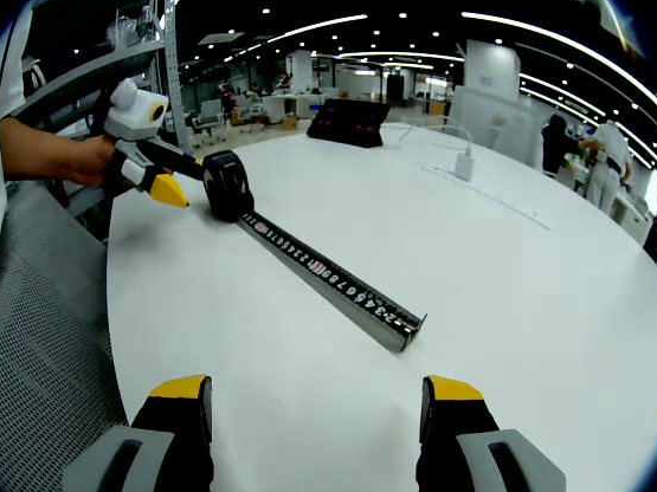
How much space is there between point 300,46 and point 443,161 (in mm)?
6273

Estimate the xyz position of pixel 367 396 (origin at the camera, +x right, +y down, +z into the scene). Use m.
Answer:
(0.024, 0.090, 0.130)

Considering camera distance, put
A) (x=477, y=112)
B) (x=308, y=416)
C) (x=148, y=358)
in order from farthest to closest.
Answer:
(x=477, y=112)
(x=148, y=358)
(x=308, y=416)

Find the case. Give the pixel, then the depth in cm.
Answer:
[225,183], 28.7 cm

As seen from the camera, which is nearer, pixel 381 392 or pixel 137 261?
pixel 381 392

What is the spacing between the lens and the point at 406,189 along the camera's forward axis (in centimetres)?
37.8

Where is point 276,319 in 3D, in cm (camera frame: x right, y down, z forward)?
(-4.0, 5.7, 18.4)

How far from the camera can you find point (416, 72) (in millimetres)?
4473

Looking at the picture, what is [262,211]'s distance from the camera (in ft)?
1.081

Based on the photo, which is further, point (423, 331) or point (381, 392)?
point (423, 331)

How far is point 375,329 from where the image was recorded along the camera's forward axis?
17.1 centimetres

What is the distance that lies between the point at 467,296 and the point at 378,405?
0.124 metres

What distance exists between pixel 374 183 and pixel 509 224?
8.82 inches

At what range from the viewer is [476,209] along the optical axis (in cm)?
32.8

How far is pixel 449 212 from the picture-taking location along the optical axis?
319 millimetres

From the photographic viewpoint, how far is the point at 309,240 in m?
0.270

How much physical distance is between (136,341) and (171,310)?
0.044 metres

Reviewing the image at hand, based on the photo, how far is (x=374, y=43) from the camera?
14.627 ft
